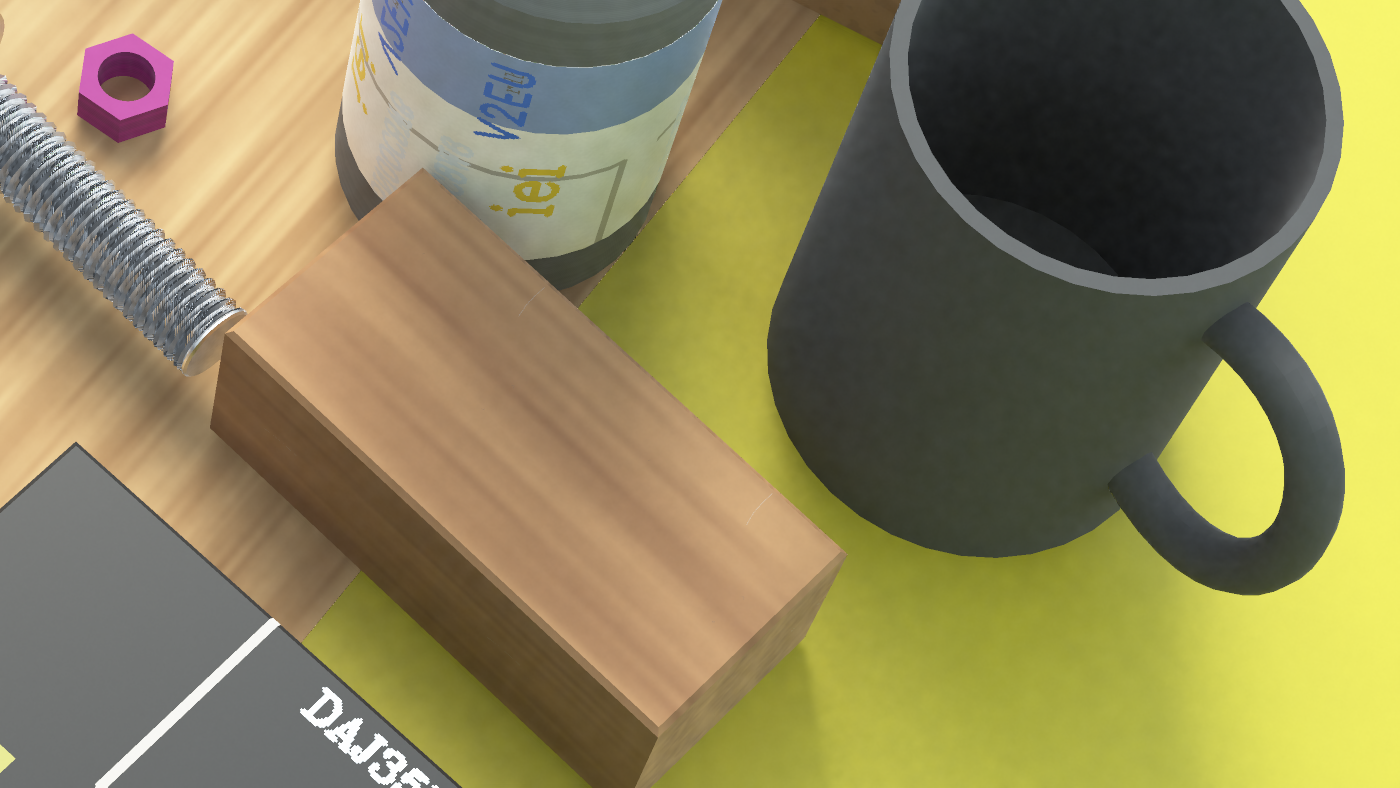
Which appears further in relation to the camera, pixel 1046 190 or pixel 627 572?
pixel 1046 190

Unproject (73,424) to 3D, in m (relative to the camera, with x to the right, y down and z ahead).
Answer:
(-0.110, 0.005, 0.691)

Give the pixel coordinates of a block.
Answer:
[521,486]

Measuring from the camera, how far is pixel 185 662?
1.929ft

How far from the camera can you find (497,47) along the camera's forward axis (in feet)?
2.11

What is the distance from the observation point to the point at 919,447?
2.235 feet

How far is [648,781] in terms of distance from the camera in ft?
2.20

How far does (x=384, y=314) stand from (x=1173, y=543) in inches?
5.62

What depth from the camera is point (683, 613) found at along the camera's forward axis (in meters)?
0.65

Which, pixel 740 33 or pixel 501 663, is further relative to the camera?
pixel 740 33

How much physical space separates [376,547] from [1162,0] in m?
0.16

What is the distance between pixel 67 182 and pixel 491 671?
0.11 m

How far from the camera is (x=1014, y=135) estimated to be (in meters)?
0.72

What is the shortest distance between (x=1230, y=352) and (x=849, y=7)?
0.14 metres

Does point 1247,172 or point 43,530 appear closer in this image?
point 43,530

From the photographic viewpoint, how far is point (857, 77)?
29.62 inches

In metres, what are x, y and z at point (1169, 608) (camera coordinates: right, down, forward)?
(0.085, 0.039, 0.714)

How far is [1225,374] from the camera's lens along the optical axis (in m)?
0.74
